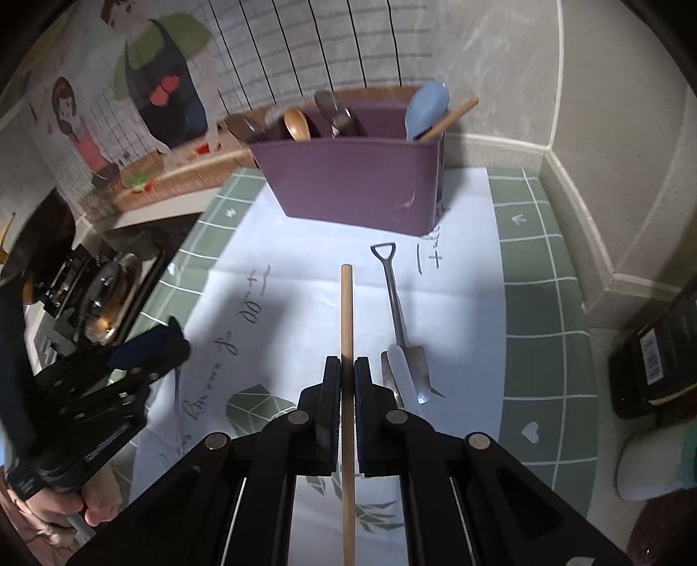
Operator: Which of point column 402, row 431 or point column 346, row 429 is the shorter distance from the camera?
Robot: Point column 402, row 431, it seems.
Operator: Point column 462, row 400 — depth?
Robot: The camera is 16 centimeters from point column 462, row 400.
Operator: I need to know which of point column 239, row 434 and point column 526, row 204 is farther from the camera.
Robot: Point column 526, row 204 is more distant.
